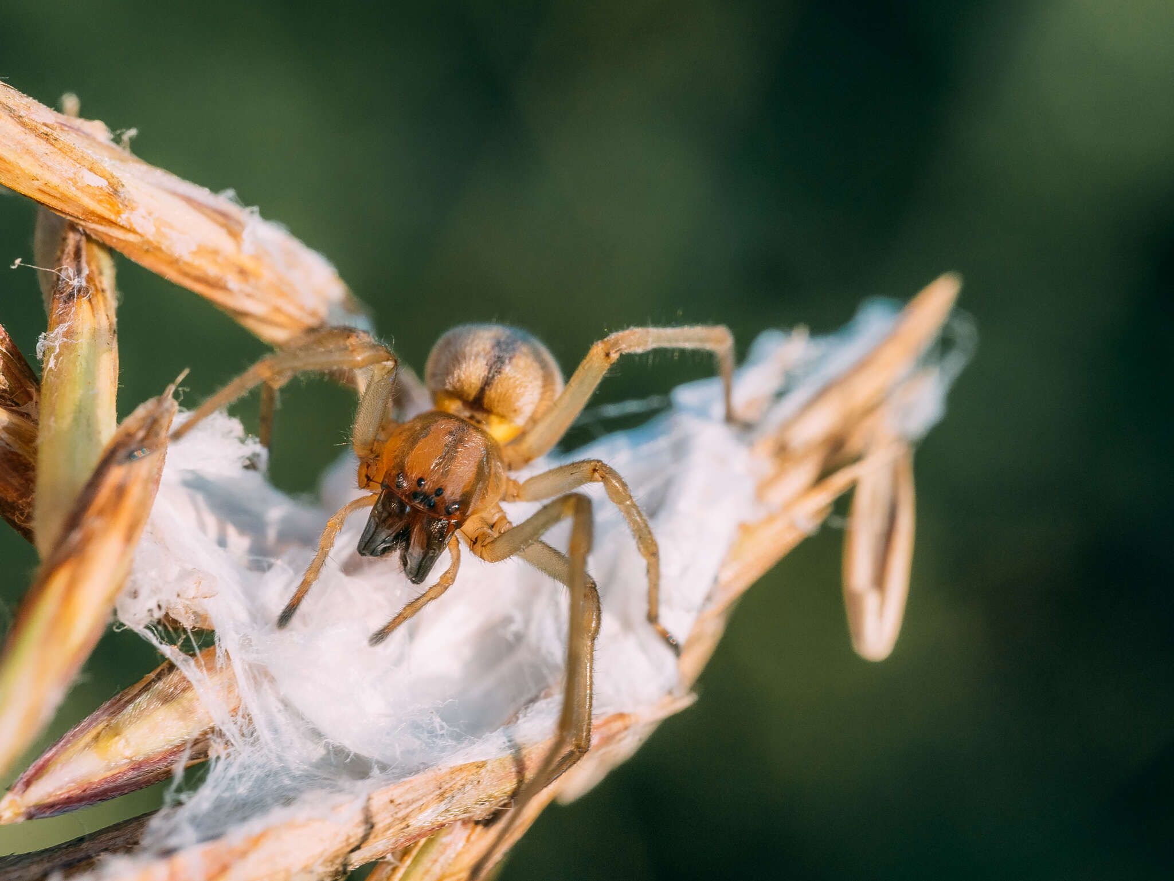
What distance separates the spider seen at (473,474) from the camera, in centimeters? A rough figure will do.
approx. 3 centimeters
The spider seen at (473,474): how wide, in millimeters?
approx. 15 millimeters
